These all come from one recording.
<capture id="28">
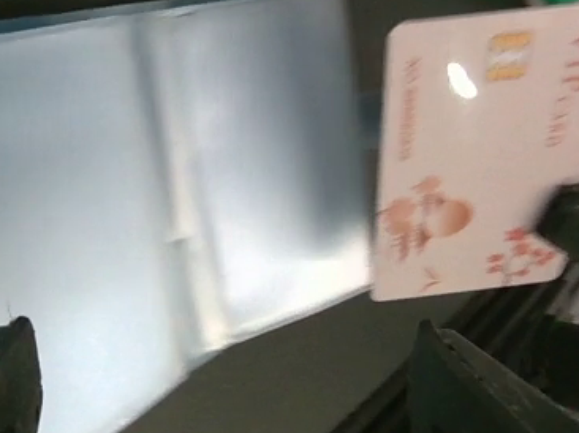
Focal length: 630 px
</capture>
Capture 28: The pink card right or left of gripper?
right

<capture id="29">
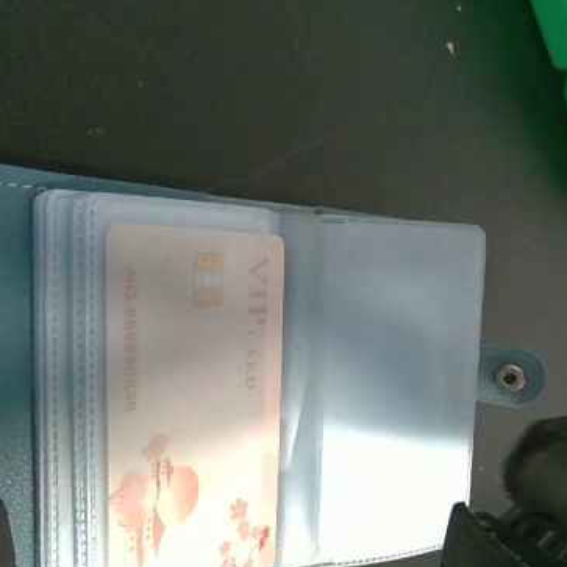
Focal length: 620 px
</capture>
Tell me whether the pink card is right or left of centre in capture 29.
left

